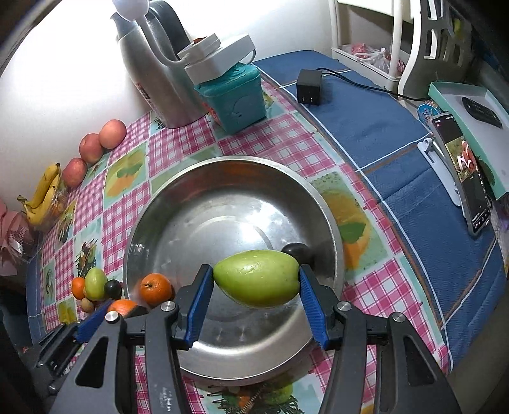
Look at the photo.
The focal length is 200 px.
<question>If you covered the half of the photo that does show the steel kettle located at x=167, y=88, which half would stay visible, left or right?
A: right
B: left</question>
<answer>A</answer>
<question>If the green fruit located at x=255, y=278 were pushed straight toward the steel kettle located at x=167, y=88, which way would it move from the camera's view, right or left?
A: left
B: right</question>
<answer>A</answer>
